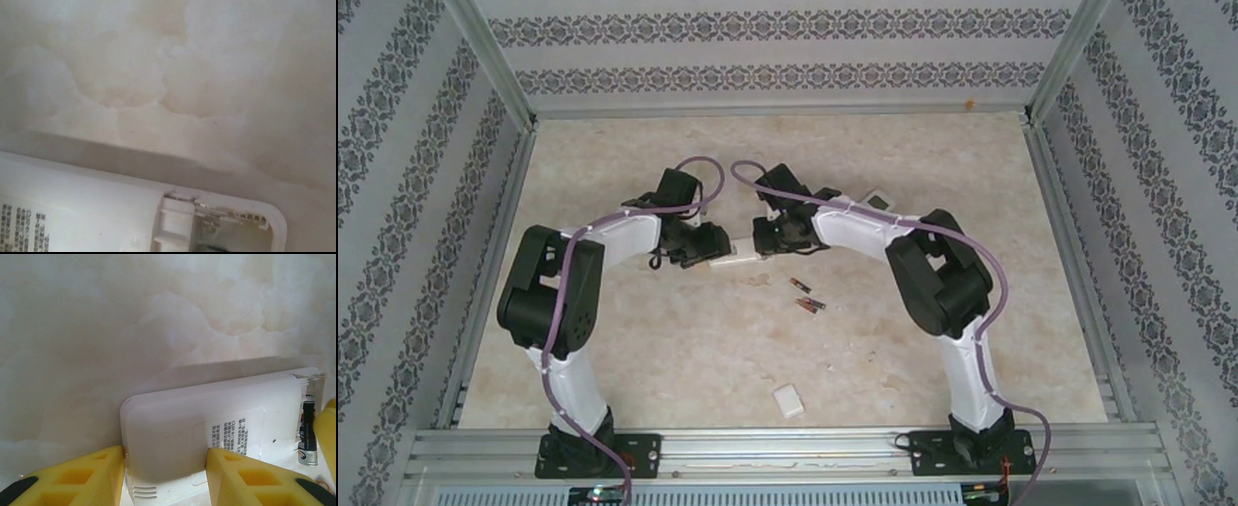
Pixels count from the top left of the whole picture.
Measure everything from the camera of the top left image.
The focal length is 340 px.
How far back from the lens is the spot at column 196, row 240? That's 9.7 centimeters.
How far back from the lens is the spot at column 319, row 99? That's 9.7 centimeters.
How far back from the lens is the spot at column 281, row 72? That's 10.2 centimeters.
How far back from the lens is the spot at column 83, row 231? That's 10.7 centimeters.
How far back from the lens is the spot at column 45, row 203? That's 11.3 centimeters.
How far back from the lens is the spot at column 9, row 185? That's 12.0 centimeters.
